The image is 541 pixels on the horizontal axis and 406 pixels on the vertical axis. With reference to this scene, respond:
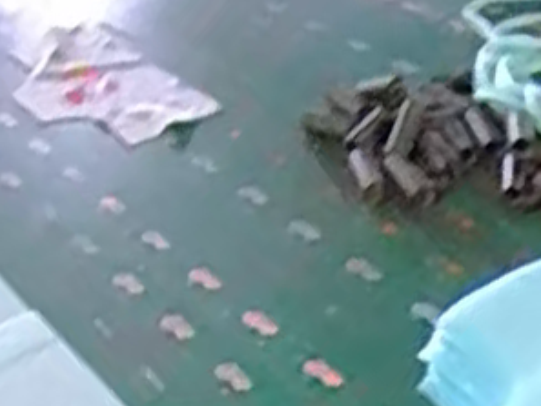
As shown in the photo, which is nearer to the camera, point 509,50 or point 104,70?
point 509,50

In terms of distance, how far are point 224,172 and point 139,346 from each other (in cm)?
25.9

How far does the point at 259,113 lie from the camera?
4.027 ft

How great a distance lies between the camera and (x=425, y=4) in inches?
57.27

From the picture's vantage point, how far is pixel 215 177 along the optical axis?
110.9 centimetres

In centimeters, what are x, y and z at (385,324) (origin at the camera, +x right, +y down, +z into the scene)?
(8.6, 9.2, 90.6)

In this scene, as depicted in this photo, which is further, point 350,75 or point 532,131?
point 350,75

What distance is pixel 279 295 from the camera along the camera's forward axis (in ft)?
3.128

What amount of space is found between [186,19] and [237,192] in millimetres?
485

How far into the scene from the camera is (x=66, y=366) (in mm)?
886

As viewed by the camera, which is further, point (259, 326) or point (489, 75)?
point (489, 75)

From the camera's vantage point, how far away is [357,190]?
1061 millimetres

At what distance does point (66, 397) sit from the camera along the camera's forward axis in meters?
0.856

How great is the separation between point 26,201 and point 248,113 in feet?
0.844

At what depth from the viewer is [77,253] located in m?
1.021

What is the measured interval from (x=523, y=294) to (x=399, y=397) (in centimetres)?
11.2

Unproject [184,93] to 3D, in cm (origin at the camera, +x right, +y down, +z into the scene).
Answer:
(-9.3, -11.8, 129.0)

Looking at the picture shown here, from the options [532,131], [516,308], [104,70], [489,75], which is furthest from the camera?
[104,70]

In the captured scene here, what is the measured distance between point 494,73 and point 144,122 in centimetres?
35.6

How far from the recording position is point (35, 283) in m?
0.983

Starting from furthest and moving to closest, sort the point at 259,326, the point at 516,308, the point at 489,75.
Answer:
the point at 489,75
the point at 259,326
the point at 516,308

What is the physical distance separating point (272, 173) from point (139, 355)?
10.95 inches

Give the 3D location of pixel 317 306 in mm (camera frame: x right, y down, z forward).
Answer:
(37, 81, 935)
